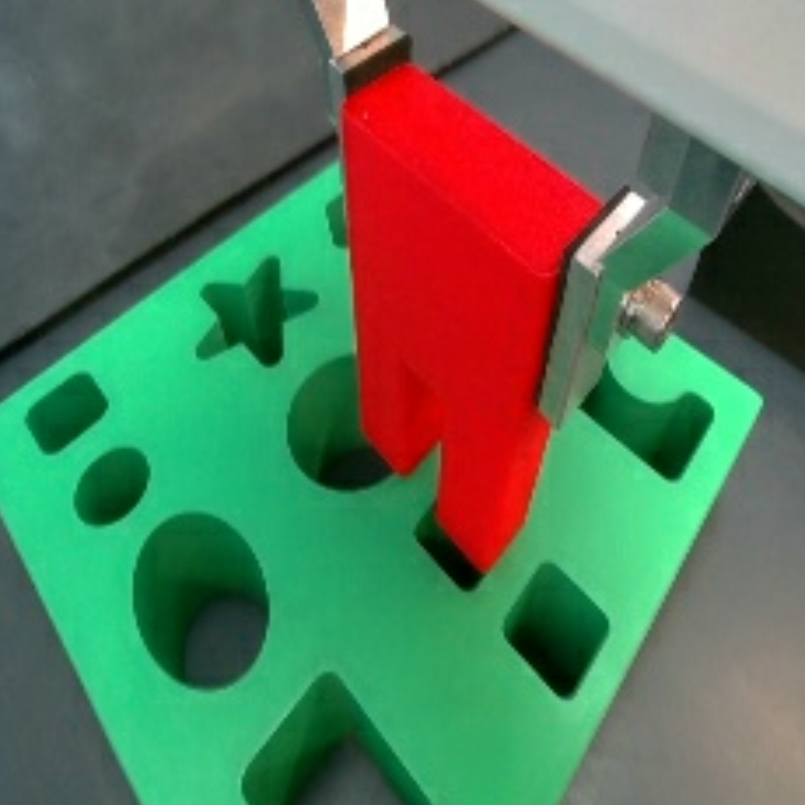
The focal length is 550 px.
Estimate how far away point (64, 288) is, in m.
0.305
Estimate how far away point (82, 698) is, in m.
0.211
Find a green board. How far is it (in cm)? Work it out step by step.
Pixel: (204, 446)
Edge pixels: (25, 389), (615, 689)
Apparent size = sqrt((615 - 25)^2 + (689 - 389)^2) = 662 px
Physical size: about 24.1 cm
Distance = focal length * physical size / apparent size = 550 * 24.1 / 662 = 20.0 cm
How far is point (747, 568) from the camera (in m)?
0.238
